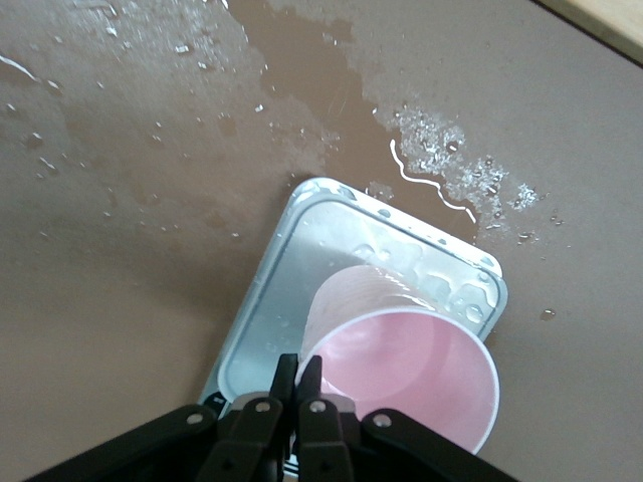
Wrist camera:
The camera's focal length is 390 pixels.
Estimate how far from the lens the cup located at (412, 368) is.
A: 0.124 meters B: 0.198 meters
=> B
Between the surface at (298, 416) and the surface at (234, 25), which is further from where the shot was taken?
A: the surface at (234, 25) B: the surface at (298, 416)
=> A
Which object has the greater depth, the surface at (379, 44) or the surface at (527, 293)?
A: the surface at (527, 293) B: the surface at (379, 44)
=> A
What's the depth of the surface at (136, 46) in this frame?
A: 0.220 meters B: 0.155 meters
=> A
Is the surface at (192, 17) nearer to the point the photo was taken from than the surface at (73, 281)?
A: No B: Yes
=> B
